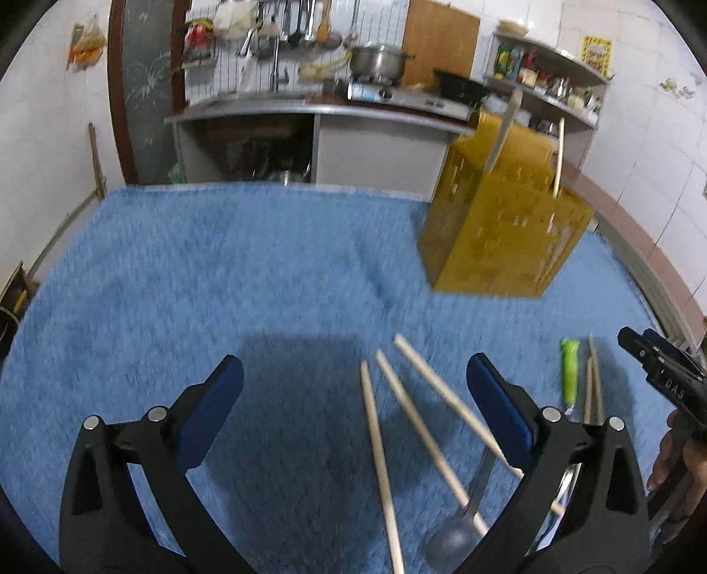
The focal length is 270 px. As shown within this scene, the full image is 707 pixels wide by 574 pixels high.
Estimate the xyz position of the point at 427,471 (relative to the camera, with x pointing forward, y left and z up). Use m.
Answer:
(0.142, -0.049, -0.125)

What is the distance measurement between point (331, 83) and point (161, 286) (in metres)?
1.39

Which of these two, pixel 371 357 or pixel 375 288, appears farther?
pixel 375 288

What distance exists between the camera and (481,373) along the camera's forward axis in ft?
0.30

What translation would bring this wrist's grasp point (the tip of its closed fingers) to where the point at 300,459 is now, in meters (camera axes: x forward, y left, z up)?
(0.011, 0.032, -0.076)

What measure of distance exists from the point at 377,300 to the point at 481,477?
0.17 metres

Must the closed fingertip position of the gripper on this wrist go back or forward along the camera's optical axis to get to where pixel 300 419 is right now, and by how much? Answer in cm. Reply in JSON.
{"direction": "forward", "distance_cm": 3.0}

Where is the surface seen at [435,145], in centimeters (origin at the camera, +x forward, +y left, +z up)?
(103.6, -35.6, 58.5)

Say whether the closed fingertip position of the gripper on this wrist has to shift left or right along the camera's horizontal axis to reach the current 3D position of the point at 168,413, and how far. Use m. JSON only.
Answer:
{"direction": "left", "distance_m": 0.055}

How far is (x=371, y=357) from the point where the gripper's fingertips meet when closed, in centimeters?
7.5

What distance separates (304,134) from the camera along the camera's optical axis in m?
0.98

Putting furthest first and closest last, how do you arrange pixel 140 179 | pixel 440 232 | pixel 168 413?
1. pixel 140 179
2. pixel 440 232
3. pixel 168 413

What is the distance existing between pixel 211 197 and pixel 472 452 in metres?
0.40

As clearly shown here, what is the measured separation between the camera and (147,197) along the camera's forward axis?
310 mm

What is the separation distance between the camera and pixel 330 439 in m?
0.15

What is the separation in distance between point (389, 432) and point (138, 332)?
0.22m

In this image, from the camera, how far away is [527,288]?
0.844 feet

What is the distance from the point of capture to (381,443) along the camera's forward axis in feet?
0.50

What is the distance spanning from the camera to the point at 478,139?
21.4 cm

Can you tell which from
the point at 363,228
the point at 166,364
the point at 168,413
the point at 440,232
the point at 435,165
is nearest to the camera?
the point at 168,413

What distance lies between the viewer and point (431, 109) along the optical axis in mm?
918

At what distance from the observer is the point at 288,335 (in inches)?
8.00

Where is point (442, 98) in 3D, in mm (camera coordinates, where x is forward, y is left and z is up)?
(957, -396, 803)

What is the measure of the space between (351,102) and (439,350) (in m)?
1.06

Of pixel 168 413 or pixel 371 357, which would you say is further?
pixel 371 357

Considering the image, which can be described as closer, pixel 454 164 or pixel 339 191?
pixel 454 164

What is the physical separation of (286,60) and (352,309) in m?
1.48
